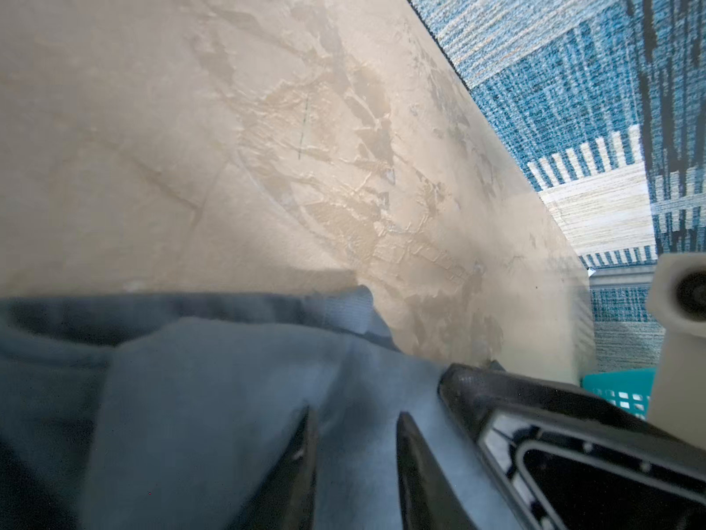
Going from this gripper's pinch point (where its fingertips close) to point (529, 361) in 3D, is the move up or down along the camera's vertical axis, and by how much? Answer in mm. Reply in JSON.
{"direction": "down", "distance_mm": 37}

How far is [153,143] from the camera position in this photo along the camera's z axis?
0.08m

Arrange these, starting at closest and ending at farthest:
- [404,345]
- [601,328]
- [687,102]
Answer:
[404,345] → [687,102] → [601,328]

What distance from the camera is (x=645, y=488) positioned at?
0.10 m

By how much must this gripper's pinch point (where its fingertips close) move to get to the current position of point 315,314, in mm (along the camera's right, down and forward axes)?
(-14, -32, 11)

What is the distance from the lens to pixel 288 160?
11.4cm

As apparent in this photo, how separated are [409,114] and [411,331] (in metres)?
0.12

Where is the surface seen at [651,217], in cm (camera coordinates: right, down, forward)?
(44.7, -6.7, 43.4)

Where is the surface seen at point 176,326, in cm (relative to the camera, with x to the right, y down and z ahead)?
(-4.3, 1.4, 7.3)

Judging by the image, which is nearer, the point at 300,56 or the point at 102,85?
the point at 102,85

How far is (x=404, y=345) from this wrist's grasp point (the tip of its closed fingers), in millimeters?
62

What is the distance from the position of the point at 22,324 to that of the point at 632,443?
162 millimetres

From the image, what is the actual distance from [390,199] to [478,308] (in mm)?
112

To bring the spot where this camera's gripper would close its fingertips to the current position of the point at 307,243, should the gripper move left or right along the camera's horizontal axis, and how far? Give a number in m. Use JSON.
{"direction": "left", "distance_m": 0.018}

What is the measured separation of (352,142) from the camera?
14.0 centimetres

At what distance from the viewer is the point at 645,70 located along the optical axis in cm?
24.5

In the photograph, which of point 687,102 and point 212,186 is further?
point 687,102

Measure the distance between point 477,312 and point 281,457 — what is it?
0.566 feet

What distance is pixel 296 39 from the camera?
0.403ft

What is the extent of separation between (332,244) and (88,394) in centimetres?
8.4

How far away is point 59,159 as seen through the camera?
6.9 centimetres

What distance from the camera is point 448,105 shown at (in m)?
0.22

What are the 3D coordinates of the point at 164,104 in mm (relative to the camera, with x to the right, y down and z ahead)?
(-55, -44, 86)

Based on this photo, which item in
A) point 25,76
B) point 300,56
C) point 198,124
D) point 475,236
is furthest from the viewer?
point 475,236

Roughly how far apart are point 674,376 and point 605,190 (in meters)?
0.35

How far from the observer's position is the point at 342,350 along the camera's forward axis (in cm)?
10.4

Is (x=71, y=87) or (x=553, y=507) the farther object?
(x=553, y=507)
